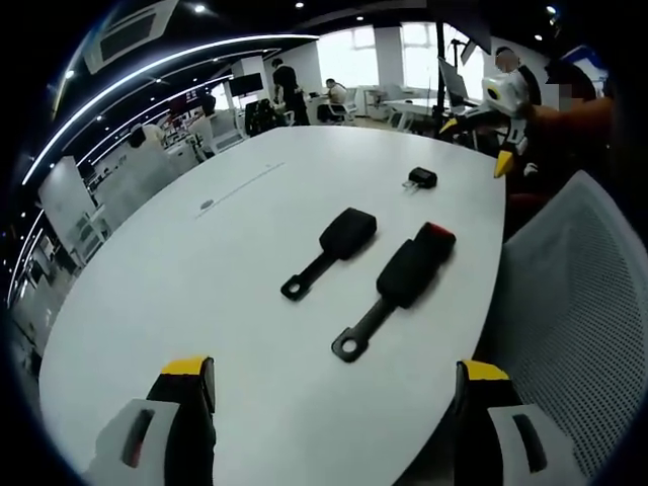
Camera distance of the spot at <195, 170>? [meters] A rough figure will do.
0.74 m
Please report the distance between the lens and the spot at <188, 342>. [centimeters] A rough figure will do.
22 cm
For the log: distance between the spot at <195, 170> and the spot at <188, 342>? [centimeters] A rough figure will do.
83 cm
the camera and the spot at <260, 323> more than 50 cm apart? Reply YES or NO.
NO
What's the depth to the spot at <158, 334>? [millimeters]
229 mm
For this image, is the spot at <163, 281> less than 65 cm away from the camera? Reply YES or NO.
YES
